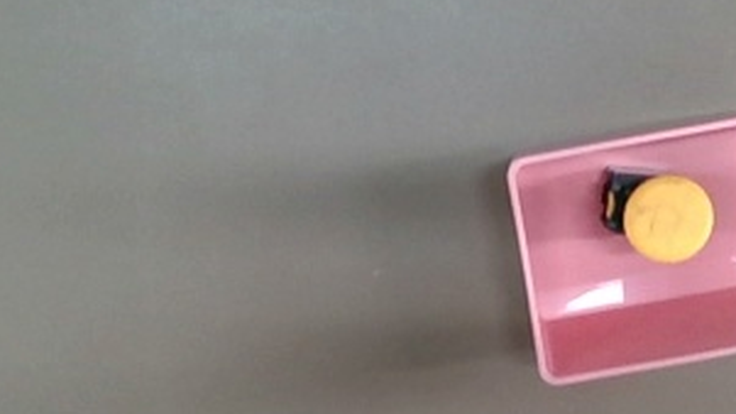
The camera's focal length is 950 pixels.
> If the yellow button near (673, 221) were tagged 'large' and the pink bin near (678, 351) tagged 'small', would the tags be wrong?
Yes
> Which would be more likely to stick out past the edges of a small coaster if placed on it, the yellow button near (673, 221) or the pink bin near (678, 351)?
The pink bin
